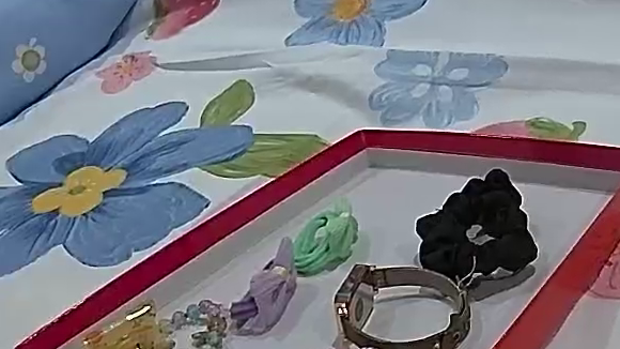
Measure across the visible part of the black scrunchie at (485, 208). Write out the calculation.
Physical span ≈ 5.5 cm
Edge pixels: (420, 248), (525, 214)
Apparent span = √((525 − 420)² + (248 − 214)²) = 110 px
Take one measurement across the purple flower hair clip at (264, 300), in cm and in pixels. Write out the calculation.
Physical span ≈ 4.4 cm
Edge pixels: (240, 333), (292, 263)
Apparent span = √((292 − 240)² + (333 − 263)²) = 87 px
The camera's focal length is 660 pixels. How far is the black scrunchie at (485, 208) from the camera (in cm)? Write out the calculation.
Distance = focal length × physical span ÷ apparent span = 660 × 5.5 ÷ 110 = 33.0 cm
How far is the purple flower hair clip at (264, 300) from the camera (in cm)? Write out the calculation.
Distance = focal length × physical span ÷ apparent span = 660 × 4.4 ÷ 87 = 33.4 cm
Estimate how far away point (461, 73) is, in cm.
50.7
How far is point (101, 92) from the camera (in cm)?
67.1
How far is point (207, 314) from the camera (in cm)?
33.1
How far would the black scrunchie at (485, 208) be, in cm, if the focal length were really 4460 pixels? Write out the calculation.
Distance = focal length × physical span ÷ apparent span = 4460 × 5.5 ÷ 110 = 223.0 cm
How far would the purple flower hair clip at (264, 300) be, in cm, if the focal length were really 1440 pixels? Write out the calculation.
Distance = focal length × physical span ÷ apparent span = 1440 × 4.4 ÷ 87 = 72.8 cm
